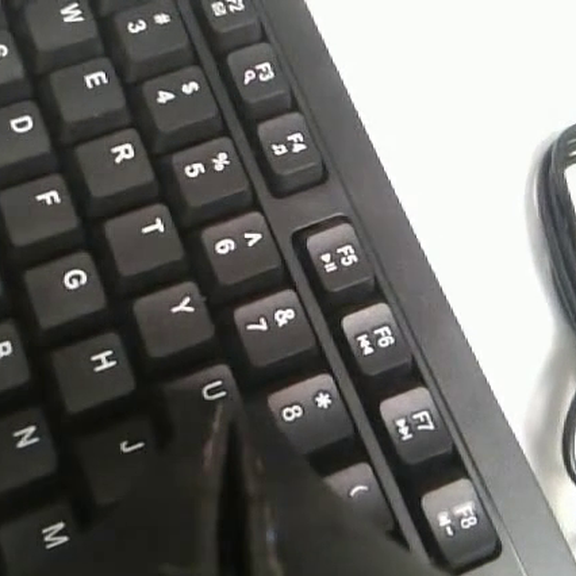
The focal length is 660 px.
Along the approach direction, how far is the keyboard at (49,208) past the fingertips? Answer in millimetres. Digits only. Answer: 42
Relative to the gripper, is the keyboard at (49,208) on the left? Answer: Yes
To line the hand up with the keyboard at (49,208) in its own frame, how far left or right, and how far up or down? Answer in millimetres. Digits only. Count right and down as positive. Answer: (-39, -41)
